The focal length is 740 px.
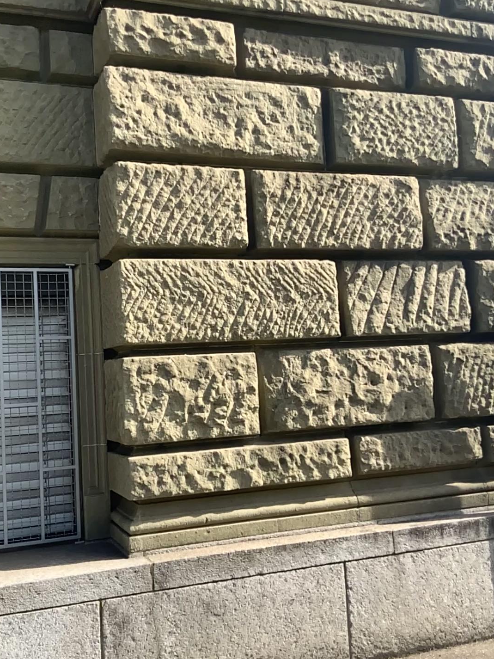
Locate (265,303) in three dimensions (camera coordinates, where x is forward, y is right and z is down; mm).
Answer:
(4031, 97, -145)

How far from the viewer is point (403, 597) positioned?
4045 mm

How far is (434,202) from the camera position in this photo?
4544 mm

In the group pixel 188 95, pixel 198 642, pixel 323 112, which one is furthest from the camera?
pixel 323 112

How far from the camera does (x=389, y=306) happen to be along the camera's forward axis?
14.3ft

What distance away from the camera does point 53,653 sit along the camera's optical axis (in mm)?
3313

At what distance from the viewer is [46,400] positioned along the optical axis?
4156mm

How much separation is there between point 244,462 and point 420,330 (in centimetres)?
136

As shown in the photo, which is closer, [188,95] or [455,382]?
[188,95]

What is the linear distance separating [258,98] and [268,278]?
40.7 inches

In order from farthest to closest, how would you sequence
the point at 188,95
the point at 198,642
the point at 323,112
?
1. the point at 323,112
2. the point at 188,95
3. the point at 198,642

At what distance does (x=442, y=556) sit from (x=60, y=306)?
101 inches

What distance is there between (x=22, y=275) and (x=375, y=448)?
2.22 metres

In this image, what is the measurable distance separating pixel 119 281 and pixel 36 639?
172cm

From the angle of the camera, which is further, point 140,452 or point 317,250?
point 317,250

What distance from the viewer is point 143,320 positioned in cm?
377

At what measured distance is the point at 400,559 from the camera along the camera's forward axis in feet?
13.3

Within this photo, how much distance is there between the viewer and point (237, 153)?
4063mm

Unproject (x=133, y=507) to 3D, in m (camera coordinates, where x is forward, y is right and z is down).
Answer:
(3.74, -0.58, 0.91)

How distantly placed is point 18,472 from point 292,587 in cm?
161

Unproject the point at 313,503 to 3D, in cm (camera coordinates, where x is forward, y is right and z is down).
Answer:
(404, 36, 95)

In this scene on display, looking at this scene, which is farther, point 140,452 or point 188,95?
point 188,95

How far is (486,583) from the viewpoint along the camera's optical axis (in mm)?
4267
